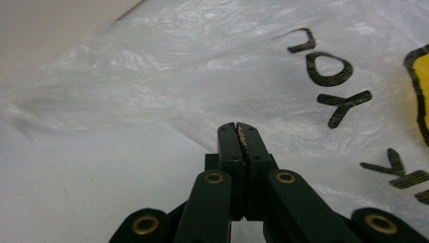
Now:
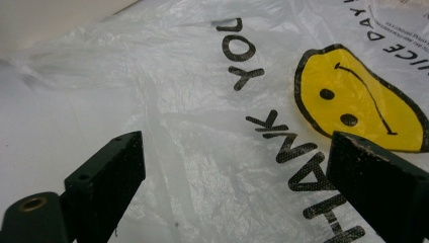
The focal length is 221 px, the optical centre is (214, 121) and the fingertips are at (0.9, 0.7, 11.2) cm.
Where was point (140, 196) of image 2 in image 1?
out of view
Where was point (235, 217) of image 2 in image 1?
out of view
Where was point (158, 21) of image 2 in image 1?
[183, 24]
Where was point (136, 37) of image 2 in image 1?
[165, 54]
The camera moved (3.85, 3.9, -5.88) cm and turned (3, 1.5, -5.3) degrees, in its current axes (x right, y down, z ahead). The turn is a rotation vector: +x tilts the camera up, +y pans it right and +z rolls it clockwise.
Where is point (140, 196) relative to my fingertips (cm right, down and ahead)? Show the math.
In image 1: out of view, so can't triangulate
Depth: about 14.5 cm
Right of the camera = (x - centre x) * depth / focal length = (140 - 214) * 14.5 / 221 = -4.9 cm
Down from the camera = (y - centre y) * depth / focal length = (196 - 121) * 14.5 / 221 = 4.9 cm
Offset = (right, down, depth) - fingertips = (-4.9, 4.9, 14.5) - (0.9, 0.7, 11.2) = (-5.8, 4.2, 3.3) cm
Between the fingers? no
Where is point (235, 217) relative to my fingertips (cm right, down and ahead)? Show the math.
In image 1: out of view, so can't triangulate
Depth: about 13.6 cm
Right of the camera = (x - centre x) * depth / focal length = (235 - 214) * 13.6 / 221 = 1.3 cm
Down from the camera = (y - centre y) * depth / focal length = (217 - 121) * 13.6 / 221 = 5.9 cm
Offset = (right, down, depth) - fingertips = (1.3, 5.9, 13.6) - (0.9, 0.7, 11.2) = (0.4, 5.2, 2.4) cm
Between the fingers? no
